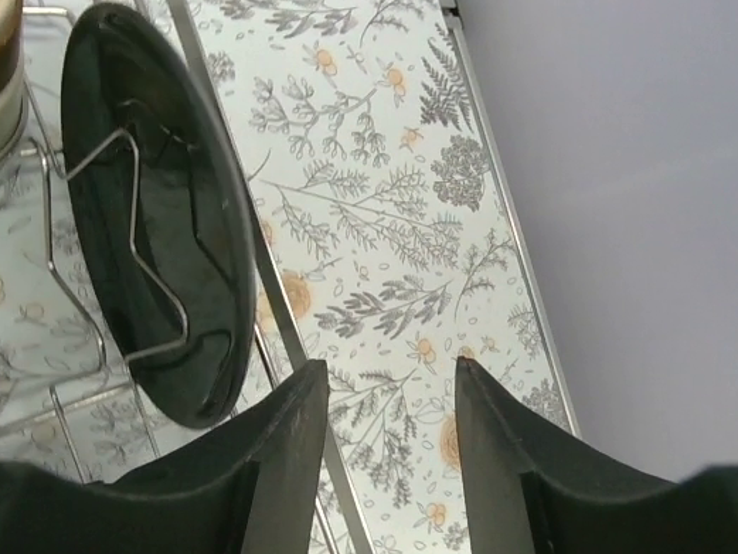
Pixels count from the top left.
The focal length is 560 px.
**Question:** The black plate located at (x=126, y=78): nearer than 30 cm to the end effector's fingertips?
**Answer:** Yes.

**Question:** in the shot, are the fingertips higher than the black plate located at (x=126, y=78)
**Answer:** No.

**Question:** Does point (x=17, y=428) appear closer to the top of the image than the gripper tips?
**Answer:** No.

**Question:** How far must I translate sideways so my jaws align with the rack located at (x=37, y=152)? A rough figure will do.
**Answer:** Left by 7 in.

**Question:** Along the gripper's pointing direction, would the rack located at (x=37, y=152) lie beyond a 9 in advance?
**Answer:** No.

